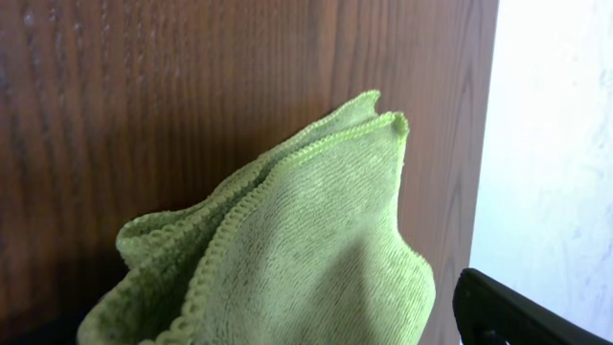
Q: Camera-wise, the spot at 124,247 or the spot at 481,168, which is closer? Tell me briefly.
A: The spot at 124,247 is nearer the lens.
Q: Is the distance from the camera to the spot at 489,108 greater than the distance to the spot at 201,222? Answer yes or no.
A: Yes
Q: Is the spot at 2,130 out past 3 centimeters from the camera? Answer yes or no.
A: Yes
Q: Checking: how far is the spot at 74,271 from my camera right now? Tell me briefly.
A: Roughly 7.9 centimeters.
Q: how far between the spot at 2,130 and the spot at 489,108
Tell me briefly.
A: About 47.6 centimeters apart.
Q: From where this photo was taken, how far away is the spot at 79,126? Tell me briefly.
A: Approximately 7.5 centimeters.
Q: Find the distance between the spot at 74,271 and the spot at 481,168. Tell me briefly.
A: That's roughly 47.0 centimeters.
